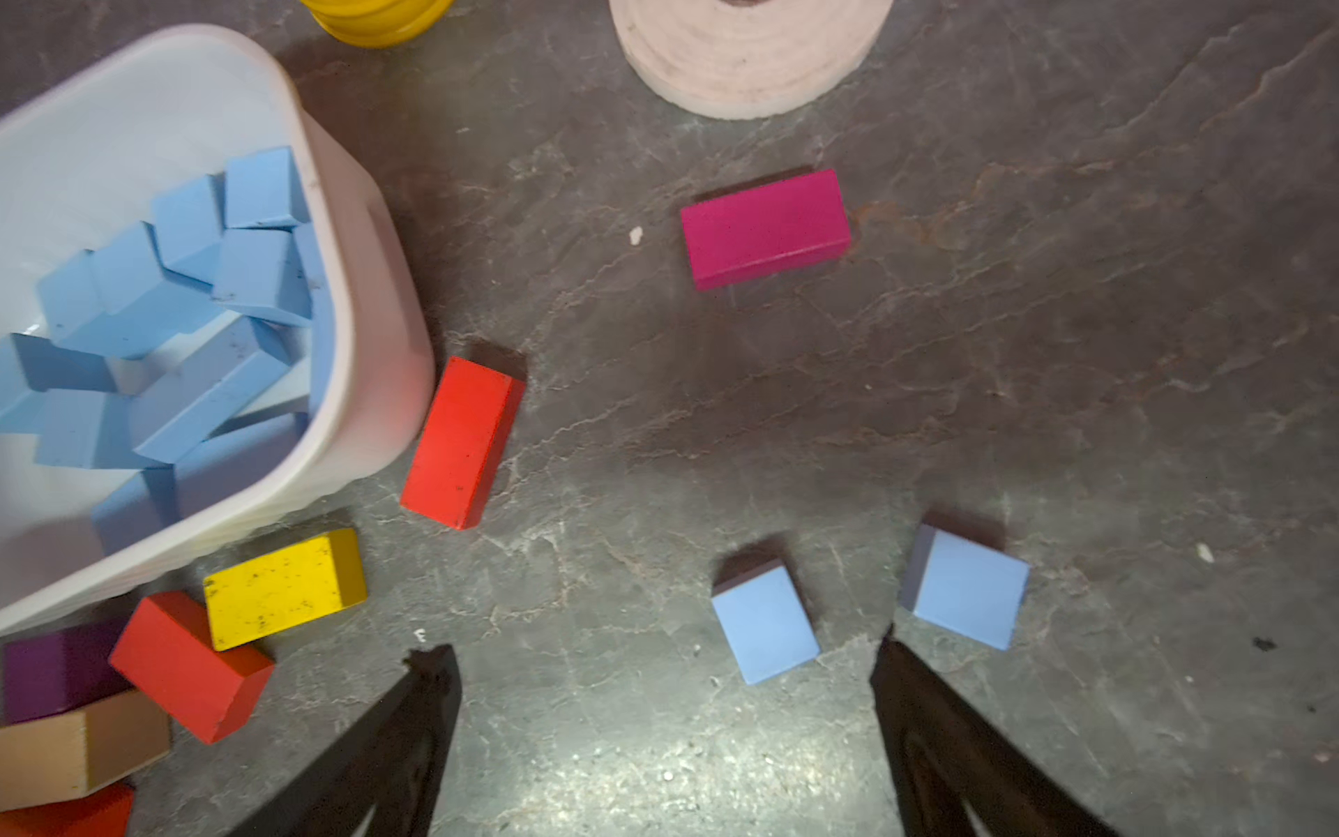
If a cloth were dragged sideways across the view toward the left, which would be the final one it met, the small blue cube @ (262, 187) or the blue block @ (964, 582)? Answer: The small blue cube
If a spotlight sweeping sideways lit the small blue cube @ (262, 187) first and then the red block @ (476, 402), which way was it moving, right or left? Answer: Right
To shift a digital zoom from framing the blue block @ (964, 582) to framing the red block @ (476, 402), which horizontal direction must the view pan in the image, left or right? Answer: Left
